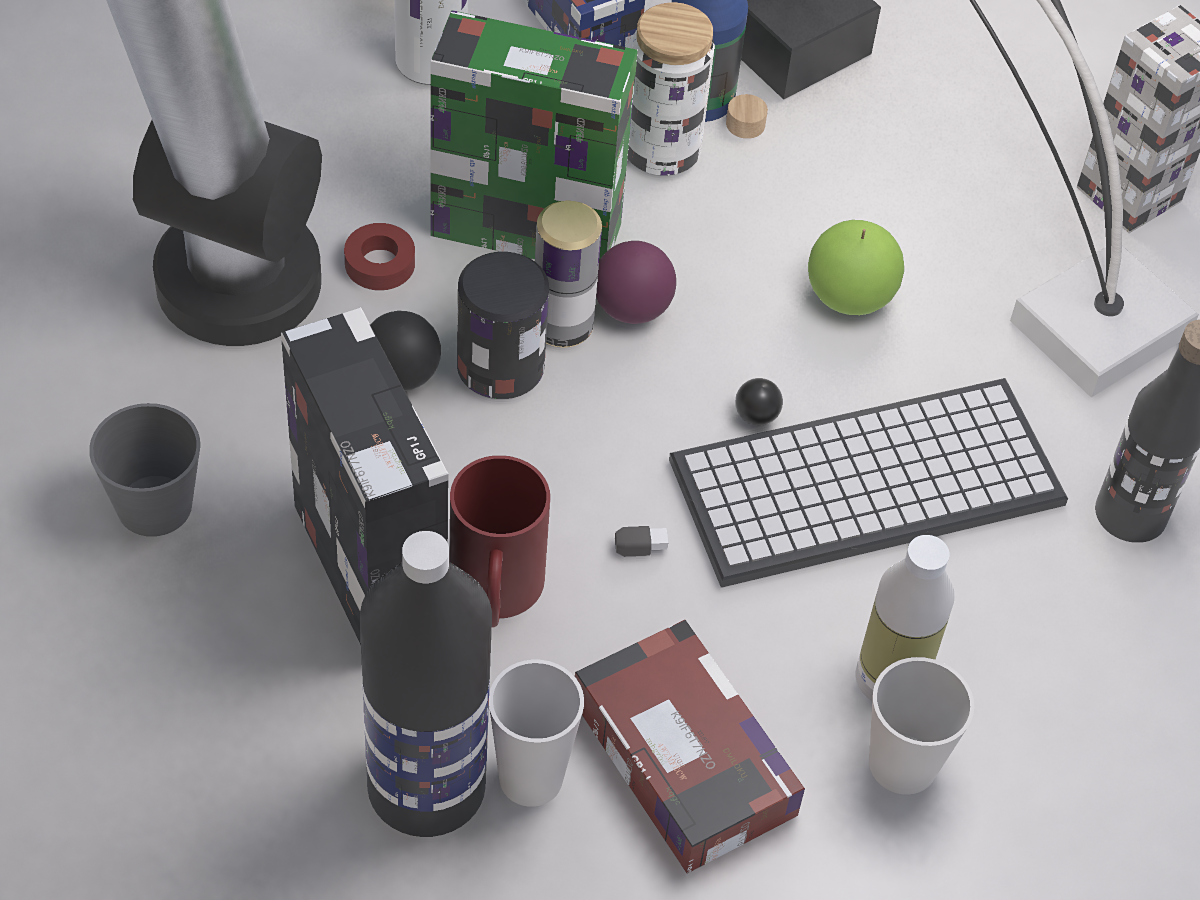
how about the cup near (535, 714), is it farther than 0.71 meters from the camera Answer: yes
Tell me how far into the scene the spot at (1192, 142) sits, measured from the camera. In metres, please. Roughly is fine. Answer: 2.1 meters
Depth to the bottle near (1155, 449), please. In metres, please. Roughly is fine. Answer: 1.8 meters
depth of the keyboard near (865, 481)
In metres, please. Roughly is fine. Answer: 1.9 meters
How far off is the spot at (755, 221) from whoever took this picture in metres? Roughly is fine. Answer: 2.1 meters
